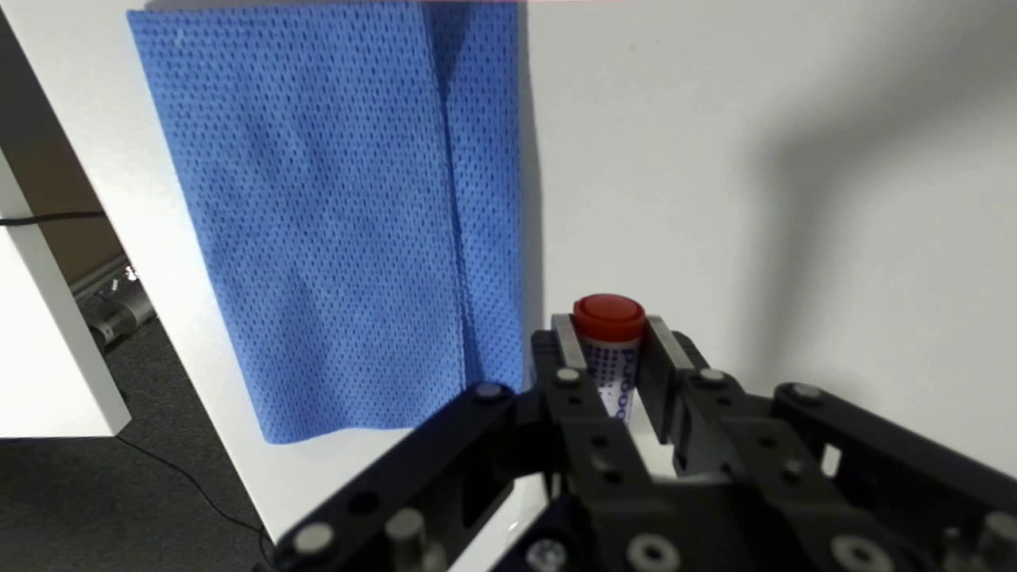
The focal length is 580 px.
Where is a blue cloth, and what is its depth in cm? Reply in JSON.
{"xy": [337, 104], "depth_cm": 20.7}
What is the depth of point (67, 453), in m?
1.36
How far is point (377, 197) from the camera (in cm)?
22.9
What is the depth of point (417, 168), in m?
0.22
